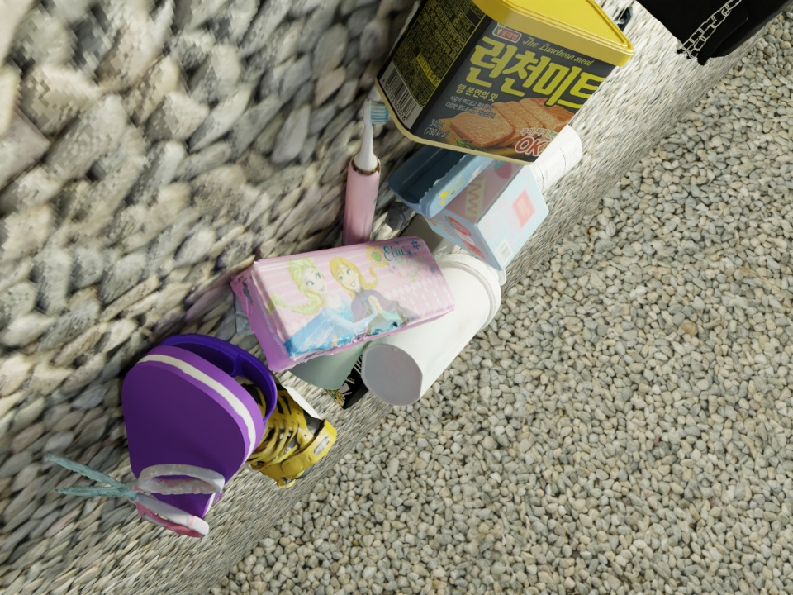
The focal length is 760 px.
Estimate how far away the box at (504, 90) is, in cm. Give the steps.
Opposite edges: (386, 60), (628, 60)
Physical size parallel to the image plane ≈ 20.3 cm
Size in pixels = 628 - 386 = 242 px
Depth = focal length × physical size / size in pixels = 760 × 20.3 / 242 = 63.8 cm
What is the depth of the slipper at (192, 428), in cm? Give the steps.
Opposite edges: (255, 357), (152, 495)
Physical size parallel to the image plane ≈ 14.0 cm
Size in pixels = √((255 - 152)² + (495 - 357)²) = 172 px
Depth = focal length × physical size / size in pixels = 760 × 14.0 / 172 = 61.9 cm
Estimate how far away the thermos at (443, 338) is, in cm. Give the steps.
Opposite edges: (485, 263), (379, 398)
Physical size parallel to the image plane ≈ 18.6 cm
Size in pixels = √((485 - 379)² + (398 - 263)²) = 172 px
Depth = focal length × physical size / size in pixels = 760 × 18.6 / 172 = 82.2 cm
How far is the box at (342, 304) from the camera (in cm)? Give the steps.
Opposite edges: (247, 324), (435, 259)
Physical size parallel to the image plane ≈ 16.9 cm
Size in pixels = √((435 - 247)² + (324 - 259)²) = 199 px
Depth = focal length × physical size / size in pixels = 760 × 16.9 / 199 = 64.5 cm
